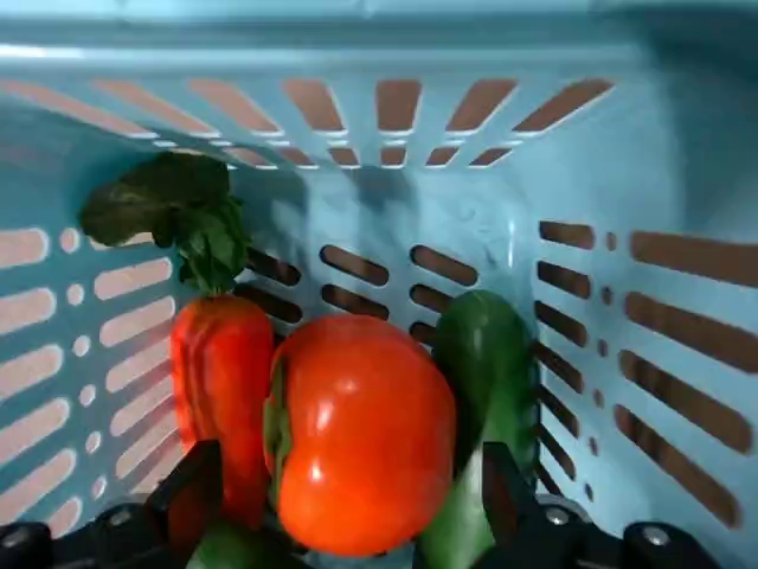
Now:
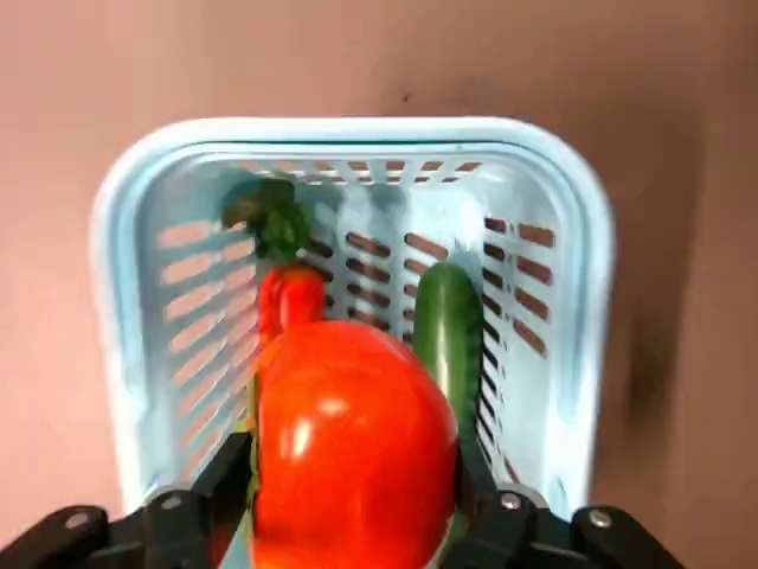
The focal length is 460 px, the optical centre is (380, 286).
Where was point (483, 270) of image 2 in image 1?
[539, 306]
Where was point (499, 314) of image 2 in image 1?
[578, 388]
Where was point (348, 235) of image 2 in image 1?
[324, 248]
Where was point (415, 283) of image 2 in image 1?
[430, 322]
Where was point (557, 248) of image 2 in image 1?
out of view
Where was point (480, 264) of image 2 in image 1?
[531, 296]
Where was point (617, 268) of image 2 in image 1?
hidden
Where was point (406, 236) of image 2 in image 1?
[414, 249]
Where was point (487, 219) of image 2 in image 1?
[547, 225]
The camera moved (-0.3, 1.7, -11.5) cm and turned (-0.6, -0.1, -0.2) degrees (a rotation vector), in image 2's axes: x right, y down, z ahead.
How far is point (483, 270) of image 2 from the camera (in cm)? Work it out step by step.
In image 1: (539, 306)
Lens distortion: small
Without the rotation = (539, 306) rotated by (0.6, 0.1, 0.2) degrees = (540, 302)
Shift in x = 540 - 483 = 57 px
Pixels from centre = 540 - 380 = 160 px
Depth = (focal length * move right - pixels from centre * move ahead) / shift = (460 * (-0.3) - 160 * (-11.5)) / 57 = (-138 - (-1840)) / 57 = 1702 / 57 = 29.9 cm
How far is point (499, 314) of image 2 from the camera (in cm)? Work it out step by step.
In image 1: (578, 388)
Lens distortion: small
Without the rotation = (578, 388) rotated by (0.6, 0.1, 0.2) degrees = (578, 384)
Shift in x = 578 - 499 = 79 px
Pixels from centre = 578 - 380 = 198 px
Depth = (focal length * move right - pixels from centre * move ahead) / shift = (460 * (-0.3) - 198 * (-11.5)) / 79 = (-138 - (-2277)) / 79 = 2139 / 79 = 27.1 cm
